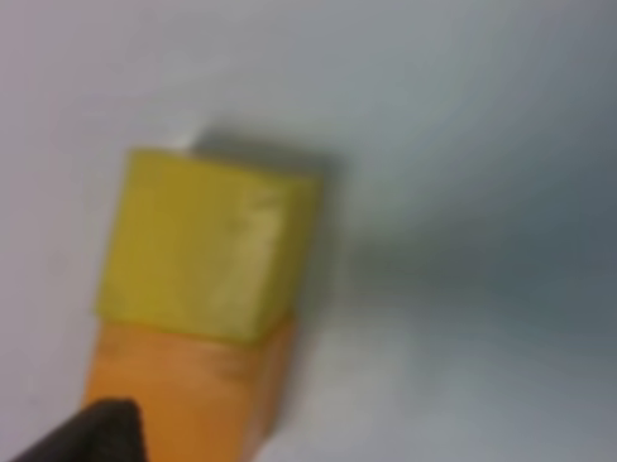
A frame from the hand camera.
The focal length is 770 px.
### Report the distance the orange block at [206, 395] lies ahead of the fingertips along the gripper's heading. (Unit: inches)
Approximately 1.9 in.

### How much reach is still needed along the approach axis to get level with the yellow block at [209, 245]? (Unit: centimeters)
Approximately 6.2 cm.

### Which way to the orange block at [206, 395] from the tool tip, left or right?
Left.

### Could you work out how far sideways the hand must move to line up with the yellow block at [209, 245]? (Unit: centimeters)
4.5 cm left.

